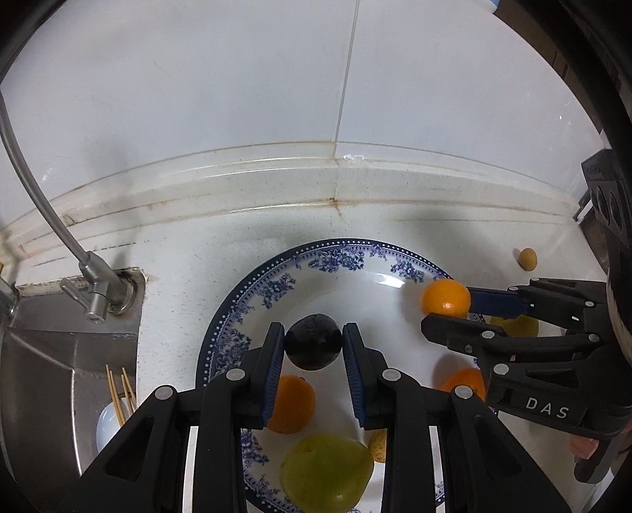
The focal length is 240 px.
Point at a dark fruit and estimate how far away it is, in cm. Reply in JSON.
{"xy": [315, 339], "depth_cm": 10.9}
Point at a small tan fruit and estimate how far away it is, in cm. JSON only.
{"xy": [378, 439], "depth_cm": 11.1}
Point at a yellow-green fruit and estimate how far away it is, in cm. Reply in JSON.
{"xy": [326, 472], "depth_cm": 7.9}
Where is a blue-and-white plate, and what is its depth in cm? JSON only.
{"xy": [365, 282], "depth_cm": 18.3}
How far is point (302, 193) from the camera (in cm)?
22.5
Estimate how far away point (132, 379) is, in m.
0.135
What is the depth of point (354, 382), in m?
0.084
